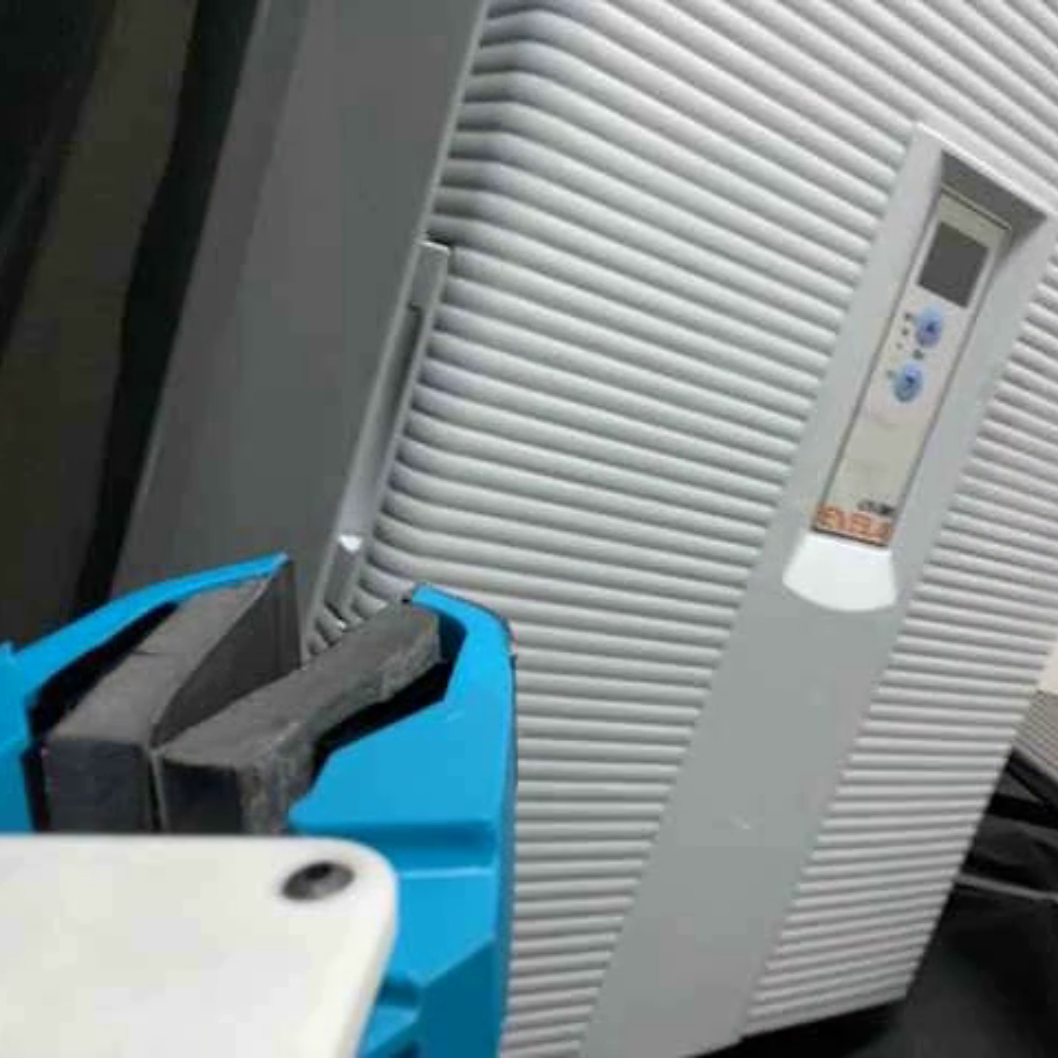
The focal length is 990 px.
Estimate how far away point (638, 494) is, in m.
0.29
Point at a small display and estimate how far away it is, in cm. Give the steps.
Position in the image: (955, 263)
Opposite edges: (939, 297), (965, 233)
Span in the image = √((965 − 939)² + (297 − 233)²) = 69 px
True span ≈ 2.1 cm
Distance = focal length × true span / span in the image = 990 × 2.1 / 69 = 30.1 cm
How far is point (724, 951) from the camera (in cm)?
37.1
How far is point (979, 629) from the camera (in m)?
0.39
